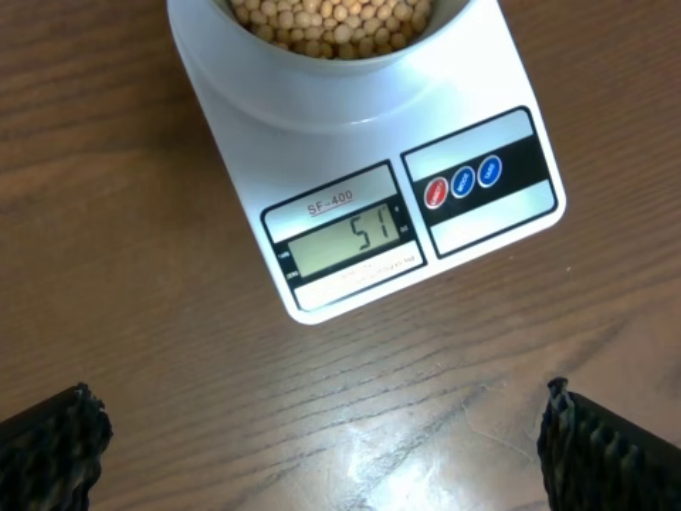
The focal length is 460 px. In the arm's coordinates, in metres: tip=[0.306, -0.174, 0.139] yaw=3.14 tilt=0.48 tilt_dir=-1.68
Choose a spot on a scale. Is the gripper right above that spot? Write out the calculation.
Scale: pixel (389, 161)
Where the gripper would land: (308, 327)
Error right in the picture ≈ 0.038 m
Error up in the picture ≈ 0.082 m
Picture right, in the arm's axes = (cos(yaw), sin(yaw)) = (cos(3.14), sin(3.14)) = (-1.000, 0.002)
Picture up, in the arm's axes = (-sin(yaw), cos(yaw)) = (-0.002, -1.000)
Move = error right * picture right + error up * picture up = 0.038 * (-1.000, 0.002) + 0.082 * (-0.002, -1.000) = (-0.038, -0.082) m
Target = tip + move = (0.306, -0.174) + (-0.038, -0.082) = (0.268, -0.256) m
Distance to move = sqrt((-0.038)^2 + (-0.082)^2) = 0.090 m
Lined up (within 0.02 m)? 0.090 >= 0.02, so no
